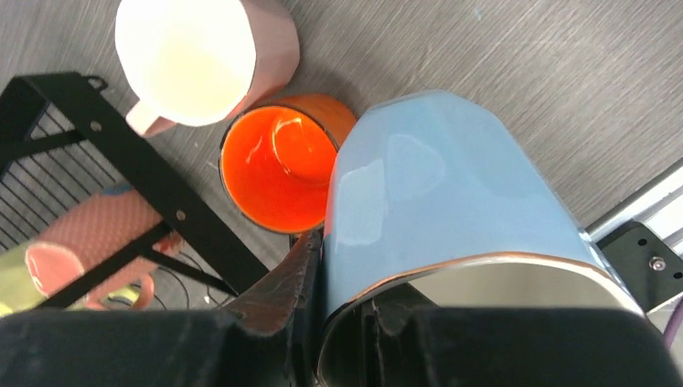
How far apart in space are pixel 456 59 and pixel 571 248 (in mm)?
232

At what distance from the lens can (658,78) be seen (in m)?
0.264

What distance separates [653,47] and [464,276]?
9.41 inches

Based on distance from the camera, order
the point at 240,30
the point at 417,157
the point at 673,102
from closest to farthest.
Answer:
the point at 417,157, the point at 240,30, the point at 673,102

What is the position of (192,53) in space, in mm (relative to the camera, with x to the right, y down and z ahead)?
(-80, -75, 212)

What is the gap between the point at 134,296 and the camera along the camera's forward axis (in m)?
0.357

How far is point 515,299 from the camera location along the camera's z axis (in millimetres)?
132

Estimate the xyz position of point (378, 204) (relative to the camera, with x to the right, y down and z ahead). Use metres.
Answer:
(0.010, 0.003, 0.103)

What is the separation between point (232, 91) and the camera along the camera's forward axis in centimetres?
21.3

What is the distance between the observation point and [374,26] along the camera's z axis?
0.956ft

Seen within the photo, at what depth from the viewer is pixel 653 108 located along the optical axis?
0.271 metres

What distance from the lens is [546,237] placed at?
0.087 m

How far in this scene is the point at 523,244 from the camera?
0.083m

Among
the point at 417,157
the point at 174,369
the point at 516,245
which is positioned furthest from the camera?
the point at 417,157

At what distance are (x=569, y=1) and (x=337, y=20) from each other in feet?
0.520

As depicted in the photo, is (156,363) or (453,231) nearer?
(156,363)

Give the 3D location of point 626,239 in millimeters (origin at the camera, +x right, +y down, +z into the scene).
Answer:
(222, 36, 302)

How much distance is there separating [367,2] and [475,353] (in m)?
0.297

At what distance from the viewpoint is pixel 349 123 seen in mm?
301

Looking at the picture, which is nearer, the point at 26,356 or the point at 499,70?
the point at 26,356

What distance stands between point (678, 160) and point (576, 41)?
115mm

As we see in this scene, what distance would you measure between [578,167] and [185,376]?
0.329 m

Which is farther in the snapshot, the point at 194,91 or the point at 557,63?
the point at 557,63
